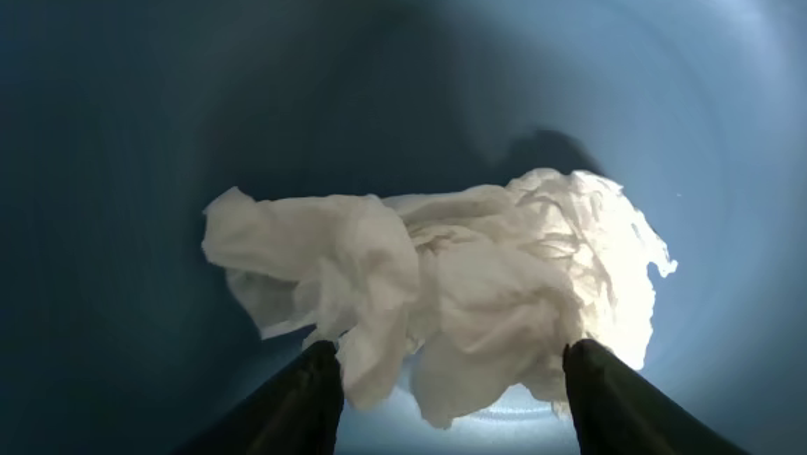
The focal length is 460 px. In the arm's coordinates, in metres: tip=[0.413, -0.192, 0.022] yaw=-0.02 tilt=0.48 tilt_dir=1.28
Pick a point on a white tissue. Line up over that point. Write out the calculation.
White tissue: pixel (486, 273)
Spot straight below the gripper: (446, 364)
Gap right in the picture ≈ 0.009 m
Gap up in the picture ≈ 0.019 m
Picture right, in the arm's axes = (cos(yaw), sin(yaw)) = (cos(-0.02), sin(-0.02)) = (1.000, -0.020)
Picture up, in the arm's axes = (-sin(yaw), cos(yaw)) = (0.020, 1.000)
Move = gap right × picture right + gap up × picture up = 0.009 × (1.000, -0.020) + 0.019 × (0.020, 1.000) = (0.009, 0.019) m
New position = tip + move = (0.413, -0.192) + (0.009, 0.019) = (0.422, -0.173) m
Distance to move = √(0.009² + 0.019²) = 0.021 m
Lined up already (within 0.02 m)? 0.021 ≥ 0.02, so no
